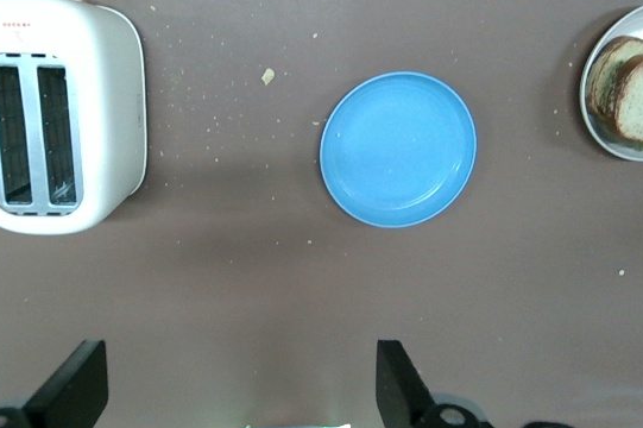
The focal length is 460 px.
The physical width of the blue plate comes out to 19.7 cm.
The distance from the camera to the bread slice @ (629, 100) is 53.0 cm.
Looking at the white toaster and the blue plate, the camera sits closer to the white toaster.
